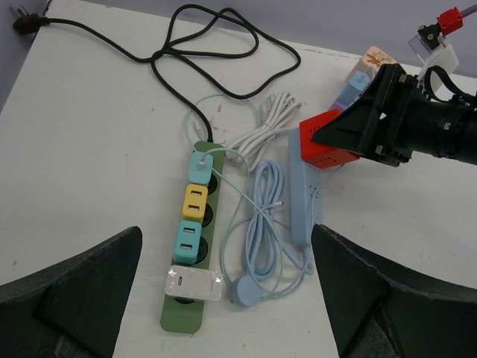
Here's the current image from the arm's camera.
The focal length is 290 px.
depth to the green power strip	12.6 inches.
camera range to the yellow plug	13.3 inches.
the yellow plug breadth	1.0 inches.
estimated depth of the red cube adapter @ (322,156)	15.2 inches.
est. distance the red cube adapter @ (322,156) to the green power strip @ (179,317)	10.3 inches.
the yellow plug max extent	1.6 inches.
